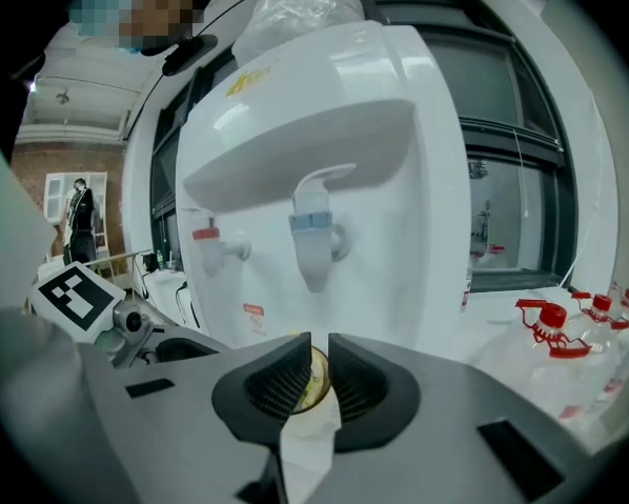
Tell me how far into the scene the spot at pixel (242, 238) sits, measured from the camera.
I'd estimate 17.9 cm.
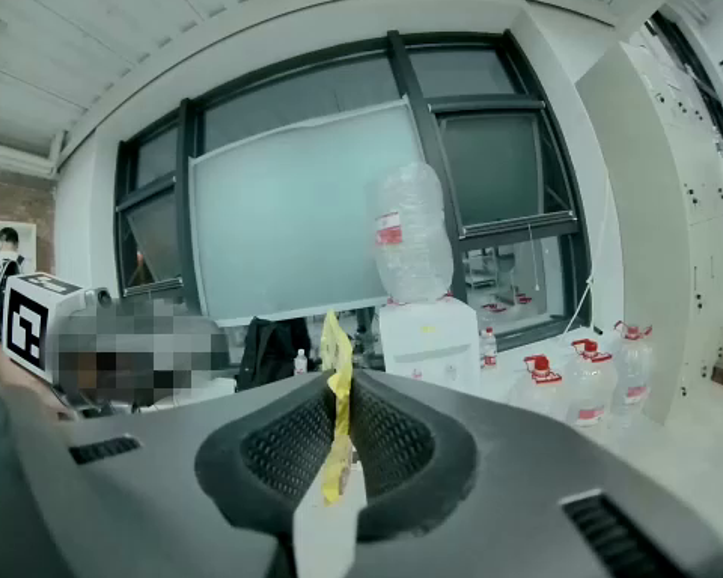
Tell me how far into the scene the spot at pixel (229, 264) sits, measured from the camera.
I'd estimate 143.5 cm.
